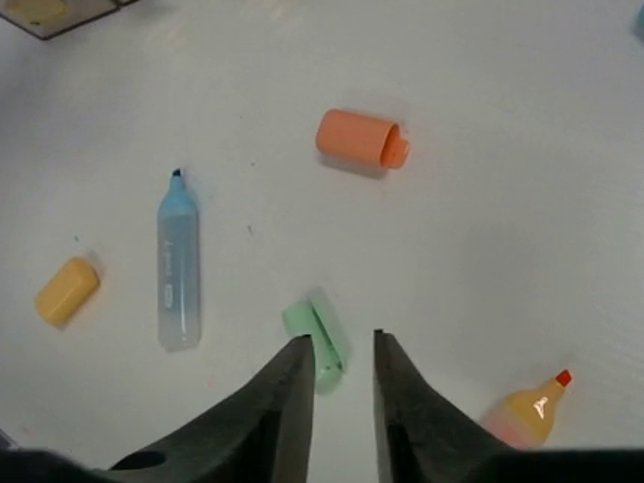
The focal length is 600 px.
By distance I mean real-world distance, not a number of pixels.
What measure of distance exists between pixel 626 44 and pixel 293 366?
222 millimetres

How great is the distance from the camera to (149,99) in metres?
0.39

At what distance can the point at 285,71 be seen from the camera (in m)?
0.34

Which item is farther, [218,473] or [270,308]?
[270,308]

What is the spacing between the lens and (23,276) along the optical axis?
15.93 inches

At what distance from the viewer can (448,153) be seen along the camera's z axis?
0.927ft

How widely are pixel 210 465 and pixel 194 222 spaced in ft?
0.92

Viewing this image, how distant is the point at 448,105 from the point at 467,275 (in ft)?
0.28

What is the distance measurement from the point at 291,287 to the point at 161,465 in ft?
0.77

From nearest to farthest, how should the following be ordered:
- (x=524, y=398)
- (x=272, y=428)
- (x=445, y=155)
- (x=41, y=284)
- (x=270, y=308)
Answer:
1. (x=272, y=428)
2. (x=524, y=398)
3. (x=445, y=155)
4. (x=270, y=308)
5. (x=41, y=284)

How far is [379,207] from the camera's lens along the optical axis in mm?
293

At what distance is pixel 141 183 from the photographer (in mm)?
374

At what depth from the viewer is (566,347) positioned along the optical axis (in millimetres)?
236

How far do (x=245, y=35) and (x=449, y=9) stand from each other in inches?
4.96

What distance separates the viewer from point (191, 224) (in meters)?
0.34

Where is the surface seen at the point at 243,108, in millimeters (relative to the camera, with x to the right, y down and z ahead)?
(-44, -76, 350)

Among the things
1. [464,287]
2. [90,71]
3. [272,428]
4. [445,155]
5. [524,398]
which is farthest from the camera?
[90,71]

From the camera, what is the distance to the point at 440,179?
281 millimetres

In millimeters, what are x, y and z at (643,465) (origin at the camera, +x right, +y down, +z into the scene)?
(18, 13, 32)

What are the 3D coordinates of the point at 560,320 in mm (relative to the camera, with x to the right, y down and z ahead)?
(100, 33, 240)

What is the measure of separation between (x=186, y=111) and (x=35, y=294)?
0.16m

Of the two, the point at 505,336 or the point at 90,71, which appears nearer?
the point at 505,336

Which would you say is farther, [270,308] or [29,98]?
[29,98]
